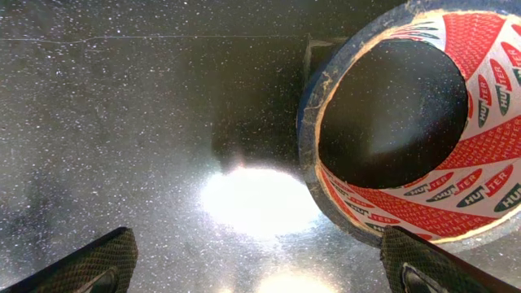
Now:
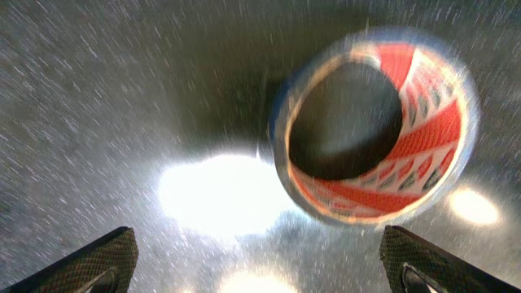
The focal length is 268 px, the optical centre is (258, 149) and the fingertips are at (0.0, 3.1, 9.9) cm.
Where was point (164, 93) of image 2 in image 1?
[194, 70]
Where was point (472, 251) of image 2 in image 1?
out of view
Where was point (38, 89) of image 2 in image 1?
[68, 75]
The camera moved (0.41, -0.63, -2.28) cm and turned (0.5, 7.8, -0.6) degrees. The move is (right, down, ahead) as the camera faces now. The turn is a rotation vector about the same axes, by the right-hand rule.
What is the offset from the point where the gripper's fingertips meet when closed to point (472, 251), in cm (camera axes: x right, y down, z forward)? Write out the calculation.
In image 1: out of view, so can't triangulate
Estimated depth ≈ 18.1 cm
Right of the camera ≈ 14.6 cm
Down from the camera ≈ 7.0 cm
Offset = (right, down, depth) − fingertips = (14.6, 7.0, 18.1) − (0.0, 3.1, 9.9) = (14.6, 3.9, 8.2) cm
Between the fingers? no
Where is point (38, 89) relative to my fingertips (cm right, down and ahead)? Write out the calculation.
In image 1: (68, 75)
Lens distortion: small
With the camera's turn undone = (68, 75) rotated by (-0.5, -7.8, 0.6) degrees = (8, 67)
Parallax in x = 8 − 38 = -30 px
Pixels from centre = 8 − 258 = -250 px
Depth = (focal length × move right − pixels from centre × move ahead) / parallax = (268 × 0.41 − (-250) × (-2.28)) / (-30) = (109.88 − 570) / (-30) = -460.12 / (-30) = 15.3 cm
Right of the camera = (x − centre x) × depth / focal length = (38 − 258) × 15.3 / 268 = -12.6 cm
Down from the camera = (y − centre y) × depth / focal length = (89 − 149) × 15.3 / 268 = -3.4 cm
Offset = (right, down, depth) − fingertips = (-12.6, -3.4, 15.3) − (0.0, 3.1, 9.9) = (-12.6, -6.5, 5.4) cm
Between the fingers? no
